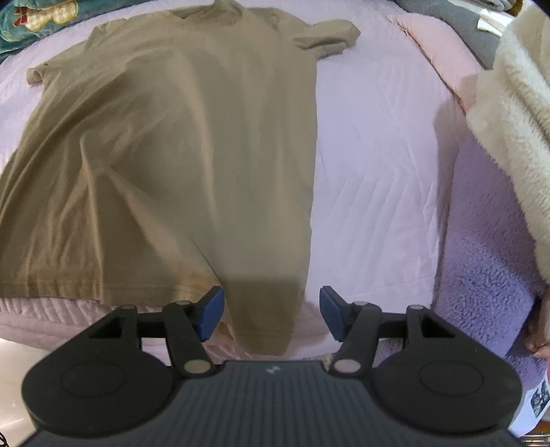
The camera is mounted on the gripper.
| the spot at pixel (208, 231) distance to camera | 24.6 centimeters |
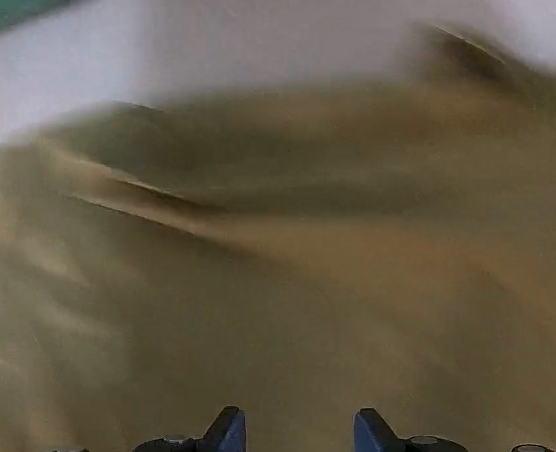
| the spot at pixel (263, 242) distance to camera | 25.2 centimeters |
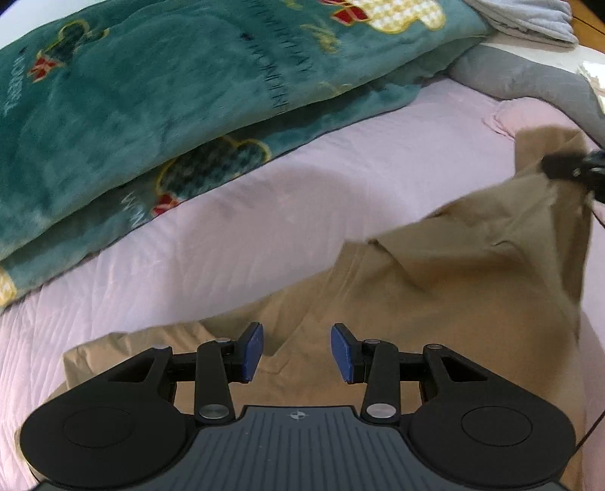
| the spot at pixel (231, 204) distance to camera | 34.7 centimeters |
